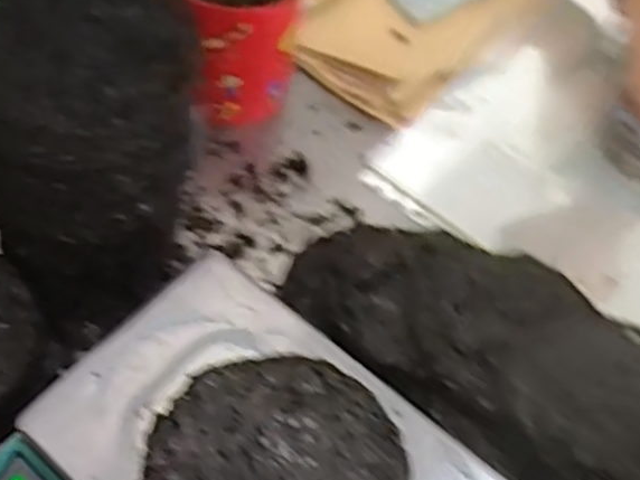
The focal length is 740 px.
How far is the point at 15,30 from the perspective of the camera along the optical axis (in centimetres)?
57.9

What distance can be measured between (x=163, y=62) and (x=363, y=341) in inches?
13.34

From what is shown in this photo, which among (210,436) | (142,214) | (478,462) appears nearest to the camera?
(210,436)

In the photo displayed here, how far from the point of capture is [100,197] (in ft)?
2.090

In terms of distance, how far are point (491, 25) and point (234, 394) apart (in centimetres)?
70.7

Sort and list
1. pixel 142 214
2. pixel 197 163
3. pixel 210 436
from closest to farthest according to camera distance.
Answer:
pixel 210 436
pixel 142 214
pixel 197 163

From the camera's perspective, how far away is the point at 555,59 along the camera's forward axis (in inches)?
47.26

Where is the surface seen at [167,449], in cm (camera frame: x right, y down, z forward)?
(-11.6, 15.8, 54.1)

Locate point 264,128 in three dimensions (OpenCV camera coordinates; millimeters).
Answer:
(-77, -144, 983)

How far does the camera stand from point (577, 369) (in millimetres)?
748

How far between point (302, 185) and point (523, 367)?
33.4 centimetres

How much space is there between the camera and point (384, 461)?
569mm

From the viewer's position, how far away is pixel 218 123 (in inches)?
36.93

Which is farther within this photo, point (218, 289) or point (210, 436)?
point (218, 289)

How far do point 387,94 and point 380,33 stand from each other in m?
0.092

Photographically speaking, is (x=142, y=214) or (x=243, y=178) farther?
(x=243, y=178)

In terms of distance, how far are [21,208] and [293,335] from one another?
0.284 meters

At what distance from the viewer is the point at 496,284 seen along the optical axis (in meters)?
0.809

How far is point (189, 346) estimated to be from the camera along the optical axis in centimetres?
61.7

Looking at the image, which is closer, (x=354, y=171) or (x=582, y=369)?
(x=582, y=369)

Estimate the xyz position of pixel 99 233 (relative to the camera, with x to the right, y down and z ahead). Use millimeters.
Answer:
(-211, -7, 684)

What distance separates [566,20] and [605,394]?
651mm

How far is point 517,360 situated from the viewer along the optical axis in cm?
75.4
